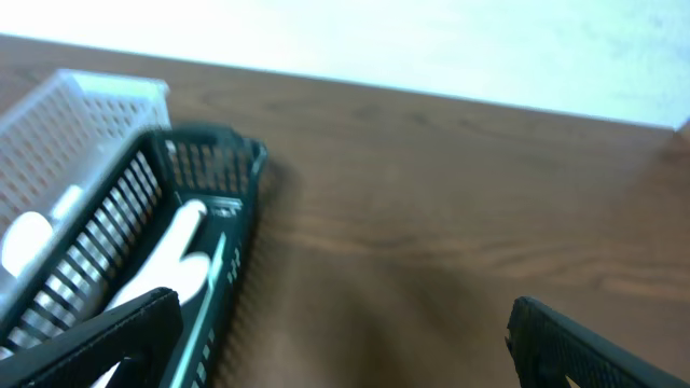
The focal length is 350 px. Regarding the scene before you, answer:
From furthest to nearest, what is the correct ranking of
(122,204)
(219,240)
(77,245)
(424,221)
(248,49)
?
(248,49) → (424,221) → (219,240) → (122,204) → (77,245)

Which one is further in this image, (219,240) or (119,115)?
(119,115)

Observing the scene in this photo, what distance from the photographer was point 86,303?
27.5 centimetres

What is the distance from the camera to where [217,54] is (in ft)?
1.921

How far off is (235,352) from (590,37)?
620mm

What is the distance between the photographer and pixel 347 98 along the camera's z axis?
0.563 m

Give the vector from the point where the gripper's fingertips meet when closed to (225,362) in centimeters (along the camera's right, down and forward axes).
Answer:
(-9.4, 10.4, 18.9)

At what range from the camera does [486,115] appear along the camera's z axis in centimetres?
57.2

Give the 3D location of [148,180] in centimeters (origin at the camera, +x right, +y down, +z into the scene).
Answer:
(-19.2, -1.2, 34.5)

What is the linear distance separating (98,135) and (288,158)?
0.235 meters

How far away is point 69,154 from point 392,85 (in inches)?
18.36

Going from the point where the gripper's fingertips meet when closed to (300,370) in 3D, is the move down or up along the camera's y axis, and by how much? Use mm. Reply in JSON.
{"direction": "down", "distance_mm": 111}

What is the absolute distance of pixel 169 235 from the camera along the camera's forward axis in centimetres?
34.2

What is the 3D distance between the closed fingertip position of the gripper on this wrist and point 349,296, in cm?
24.8

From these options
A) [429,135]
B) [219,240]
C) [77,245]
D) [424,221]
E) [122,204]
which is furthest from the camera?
[429,135]

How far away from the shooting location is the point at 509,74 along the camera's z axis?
56.3cm

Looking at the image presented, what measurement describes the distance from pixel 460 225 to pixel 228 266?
10.62 inches

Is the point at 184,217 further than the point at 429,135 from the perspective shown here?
No

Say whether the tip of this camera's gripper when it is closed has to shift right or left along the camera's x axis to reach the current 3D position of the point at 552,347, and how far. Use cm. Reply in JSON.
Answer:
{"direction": "right", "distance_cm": 4.7}

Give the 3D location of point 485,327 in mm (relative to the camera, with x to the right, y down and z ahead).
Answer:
(135, 126, 326)

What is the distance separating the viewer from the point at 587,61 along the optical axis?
53.5 cm

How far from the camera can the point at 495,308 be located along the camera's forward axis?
0.339 m

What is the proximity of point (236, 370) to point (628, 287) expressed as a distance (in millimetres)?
405

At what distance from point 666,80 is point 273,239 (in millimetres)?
649

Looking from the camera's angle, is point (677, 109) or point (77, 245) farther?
point (677, 109)

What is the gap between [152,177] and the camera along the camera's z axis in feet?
1.160

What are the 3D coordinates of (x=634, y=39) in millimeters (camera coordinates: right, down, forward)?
(427, -223, 505)
